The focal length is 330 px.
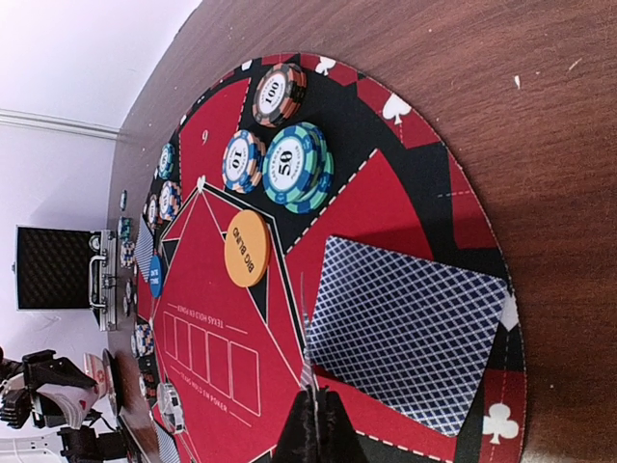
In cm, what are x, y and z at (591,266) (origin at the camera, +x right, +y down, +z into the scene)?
(8.6, 1.2, 7.5)

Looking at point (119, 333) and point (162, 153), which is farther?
point (119, 333)

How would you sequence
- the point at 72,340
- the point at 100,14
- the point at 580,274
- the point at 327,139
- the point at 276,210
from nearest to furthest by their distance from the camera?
the point at 580,274 < the point at 327,139 < the point at 276,210 < the point at 100,14 < the point at 72,340

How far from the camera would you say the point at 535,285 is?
8.9cm

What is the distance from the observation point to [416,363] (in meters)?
0.12

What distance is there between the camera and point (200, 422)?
0.25m

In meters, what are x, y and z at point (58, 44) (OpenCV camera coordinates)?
(-0.473, -0.341, 0.410)

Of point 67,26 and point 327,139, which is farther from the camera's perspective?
point 67,26

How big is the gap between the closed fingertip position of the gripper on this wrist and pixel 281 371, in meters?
0.09

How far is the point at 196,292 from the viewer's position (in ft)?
0.85

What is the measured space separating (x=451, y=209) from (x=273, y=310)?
0.373ft

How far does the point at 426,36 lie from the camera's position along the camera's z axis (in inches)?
4.85

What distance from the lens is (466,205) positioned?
10.7 cm

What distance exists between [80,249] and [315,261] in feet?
2.57

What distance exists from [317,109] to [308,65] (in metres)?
0.03

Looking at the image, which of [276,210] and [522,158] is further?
[276,210]

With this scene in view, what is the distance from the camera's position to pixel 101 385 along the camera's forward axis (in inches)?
21.16

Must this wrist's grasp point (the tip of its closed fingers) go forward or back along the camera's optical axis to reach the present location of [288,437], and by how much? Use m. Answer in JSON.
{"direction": "back", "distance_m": 0.027}

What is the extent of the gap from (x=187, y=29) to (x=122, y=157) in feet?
1.15

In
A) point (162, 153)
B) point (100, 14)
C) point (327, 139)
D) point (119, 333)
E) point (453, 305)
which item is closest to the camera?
point (453, 305)

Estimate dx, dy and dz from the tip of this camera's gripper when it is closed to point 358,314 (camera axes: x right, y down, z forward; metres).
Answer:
(0.018, -0.017, 0.046)

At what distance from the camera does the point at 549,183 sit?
8.7cm

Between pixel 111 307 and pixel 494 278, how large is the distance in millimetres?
665

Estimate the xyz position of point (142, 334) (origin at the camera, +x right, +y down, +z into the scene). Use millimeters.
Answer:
(-208, 127, 347)

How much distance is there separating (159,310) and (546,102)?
37.6 centimetres

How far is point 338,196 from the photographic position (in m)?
0.15

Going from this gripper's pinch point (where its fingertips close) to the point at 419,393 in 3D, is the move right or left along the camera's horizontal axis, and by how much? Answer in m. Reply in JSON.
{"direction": "right", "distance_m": 0.039}
